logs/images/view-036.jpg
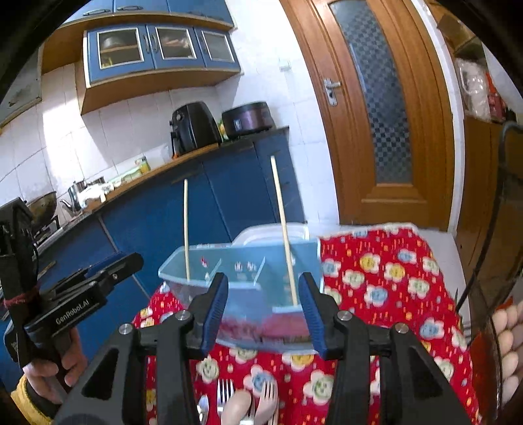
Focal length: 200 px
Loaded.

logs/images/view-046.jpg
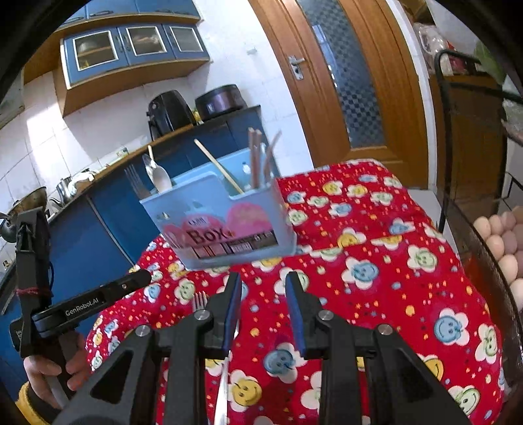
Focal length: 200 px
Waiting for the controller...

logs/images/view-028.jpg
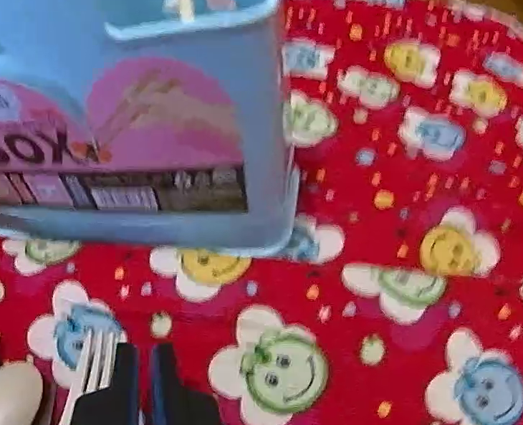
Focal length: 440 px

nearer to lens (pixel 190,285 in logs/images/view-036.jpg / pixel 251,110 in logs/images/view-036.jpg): Pixel 190,285 in logs/images/view-036.jpg
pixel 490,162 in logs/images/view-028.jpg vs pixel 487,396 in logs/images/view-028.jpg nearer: Pixel 487,396 in logs/images/view-028.jpg
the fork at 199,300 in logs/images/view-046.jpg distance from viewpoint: 23.3 centimeters
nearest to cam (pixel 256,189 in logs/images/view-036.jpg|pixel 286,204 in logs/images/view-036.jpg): Pixel 256,189 in logs/images/view-036.jpg
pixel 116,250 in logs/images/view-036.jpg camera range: 52.6 centimeters
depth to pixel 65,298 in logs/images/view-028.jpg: 16.0 centimeters
